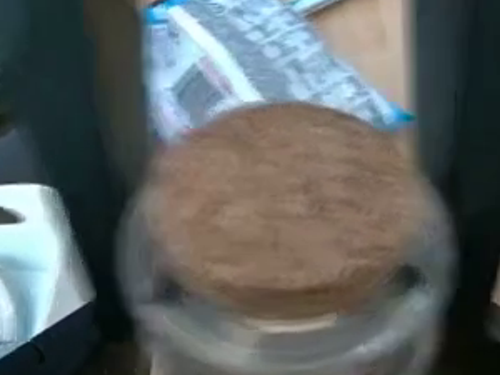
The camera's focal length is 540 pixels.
Prompt: Rebuilding this photo as paper cutout layers, should the cork stopper be placed behind the blue-and-white food packet located at (237, 52)?
Response: no

Prompt: Scrolling through this picture from its lower end, which of the blue-and-white food packet located at (237, 52) or the cork stopper do you come across first?
Response: the cork stopper

Prompt: Which direction should the blue-and-white food packet located at (237, 52) be pushed, away from the camera or toward the camera, so it ends up the same distance from the lens as the cork stopper?
Response: toward the camera

